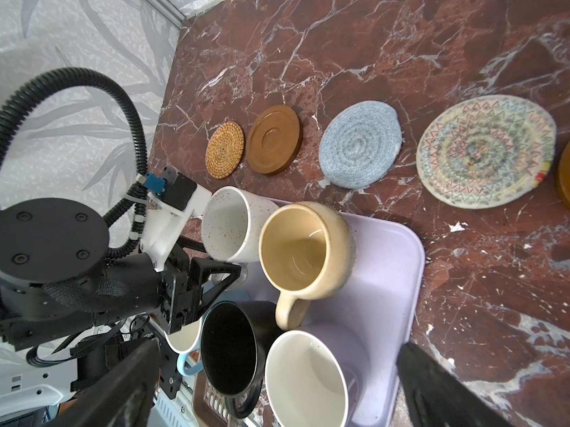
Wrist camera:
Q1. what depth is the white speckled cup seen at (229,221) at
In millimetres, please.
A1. Approx. 344 millimeters

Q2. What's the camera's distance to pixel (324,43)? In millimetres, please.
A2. Approx. 379 millimeters

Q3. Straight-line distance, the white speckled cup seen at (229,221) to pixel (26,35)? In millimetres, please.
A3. Approx. 603 millimeters

